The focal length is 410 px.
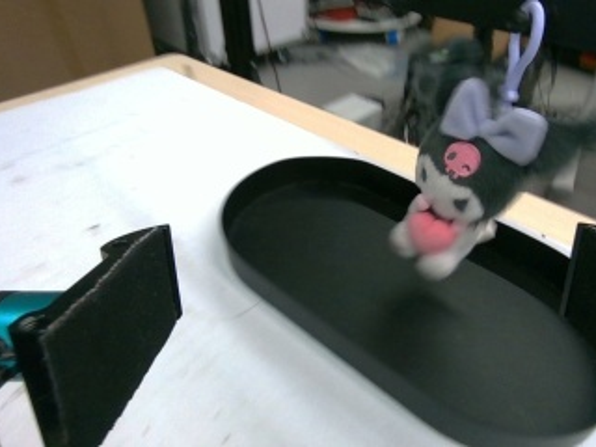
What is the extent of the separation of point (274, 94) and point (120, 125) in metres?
0.224

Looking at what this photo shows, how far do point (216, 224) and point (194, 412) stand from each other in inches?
6.40

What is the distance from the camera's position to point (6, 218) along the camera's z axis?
0.372 meters

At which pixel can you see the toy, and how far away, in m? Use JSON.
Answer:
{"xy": [466, 181], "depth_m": 0.204}

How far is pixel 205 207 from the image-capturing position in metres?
0.373

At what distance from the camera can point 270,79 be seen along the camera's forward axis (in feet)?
7.644

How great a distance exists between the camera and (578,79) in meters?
2.366

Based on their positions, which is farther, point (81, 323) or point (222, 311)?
point (222, 311)

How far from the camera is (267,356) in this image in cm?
25.6

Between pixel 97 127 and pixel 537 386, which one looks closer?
pixel 537 386

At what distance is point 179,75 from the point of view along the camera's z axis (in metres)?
0.623

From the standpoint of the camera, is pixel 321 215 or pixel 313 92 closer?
pixel 321 215

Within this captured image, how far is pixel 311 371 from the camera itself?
246mm

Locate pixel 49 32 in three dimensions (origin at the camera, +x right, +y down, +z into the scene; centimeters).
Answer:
(-99.8, -77.0, 169.0)

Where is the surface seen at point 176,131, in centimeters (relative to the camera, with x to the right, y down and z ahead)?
(-14.2, -10.9, 48.6)

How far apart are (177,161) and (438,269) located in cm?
30.2

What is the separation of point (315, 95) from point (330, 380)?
6.971ft

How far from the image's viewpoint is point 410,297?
0.285 meters
